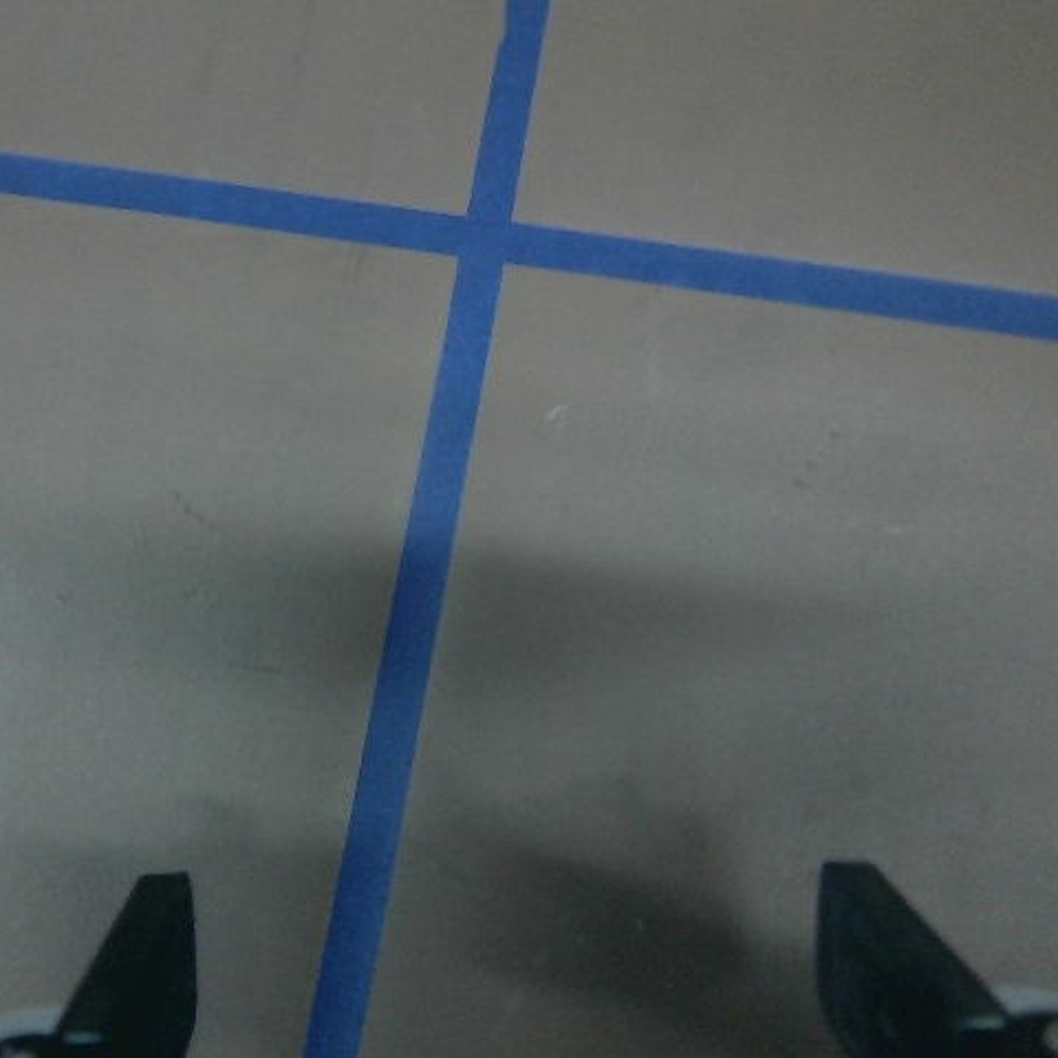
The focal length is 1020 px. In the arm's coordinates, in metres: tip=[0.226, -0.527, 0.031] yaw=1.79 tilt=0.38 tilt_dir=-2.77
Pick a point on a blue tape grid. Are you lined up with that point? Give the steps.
Blue tape grid: at (483, 241)
Going straight down, the gripper lands at: (497, 883)
Offset right in the picture ≈ 0.002 m
Offset up in the picture ≈ 0.136 m
Picture right, in the arm's axes = (cos(yaw), sin(yaw)) = (cos(1.79), sin(1.79)) = (-0.217, 0.976)
Picture up, in the arm's axes = (-sin(yaw), cos(yaw)) = (-0.976, -0.217)
Move = offset right × picture right + offset up × picture up = 0.002 × (-0.217, 0.976) + 0.136 × (-0.976, -0.217) = (-0.133, -0.028) m
Goal = tip + move = (0.226, -0.527) + (-0.133, -0.028) = (0.093, -0.555) m
Distance to move = √((-0.133)² + (-0.028)²) = 0.136 m
Lined up (within 0.02 m)? 0.136 ≥ 0.02, so no
